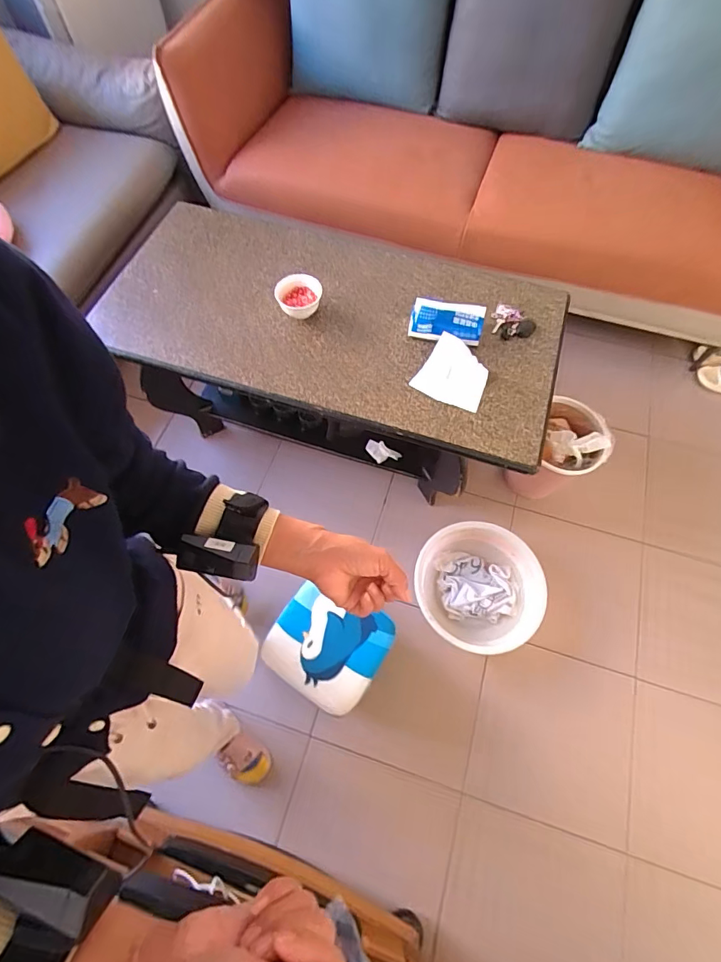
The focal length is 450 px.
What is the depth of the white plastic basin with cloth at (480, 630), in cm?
127.0
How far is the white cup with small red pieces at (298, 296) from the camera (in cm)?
114.0
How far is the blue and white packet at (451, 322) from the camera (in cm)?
108.6
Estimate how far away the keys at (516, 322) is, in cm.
114.3
